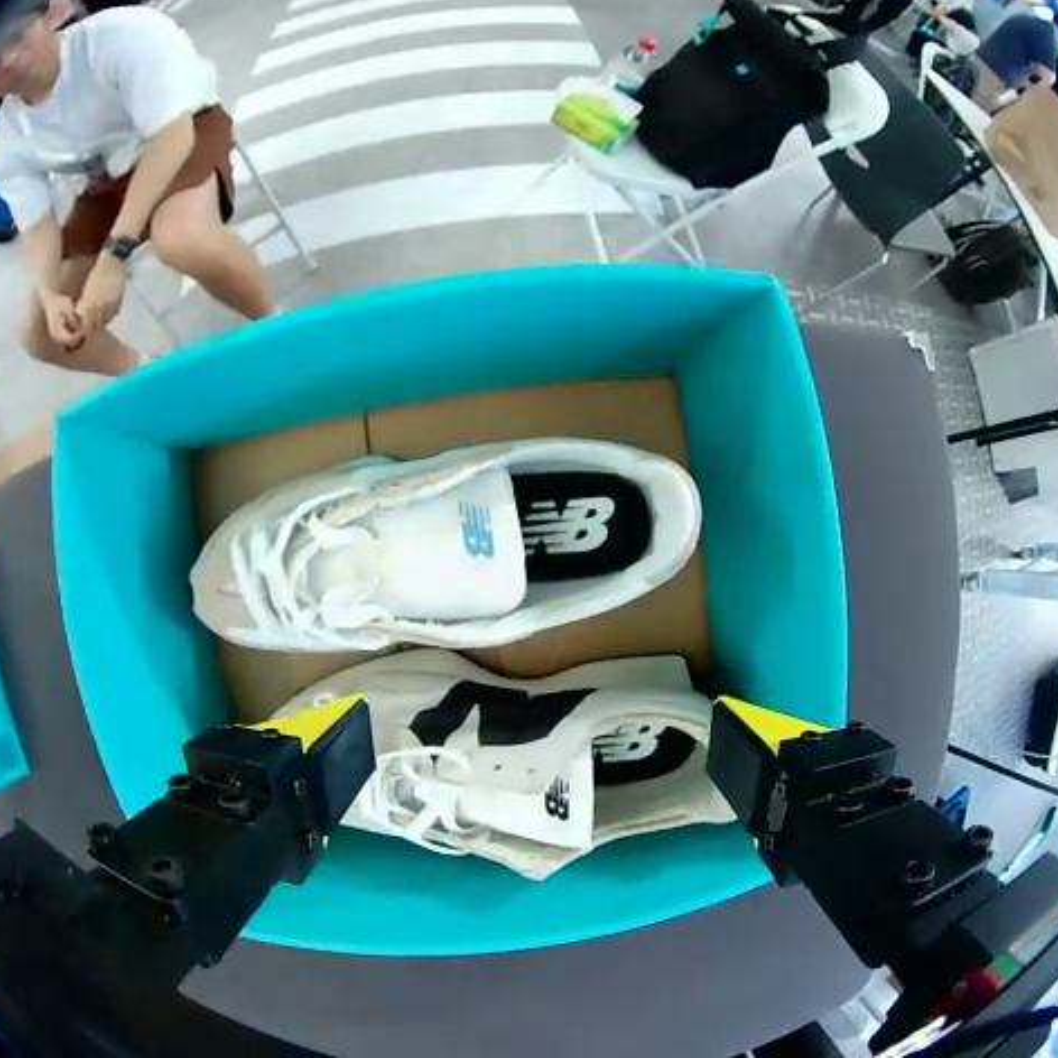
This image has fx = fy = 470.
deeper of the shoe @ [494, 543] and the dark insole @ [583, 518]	The dark insole.
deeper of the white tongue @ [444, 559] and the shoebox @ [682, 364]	The shoebox.
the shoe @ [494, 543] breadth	0.082 m.
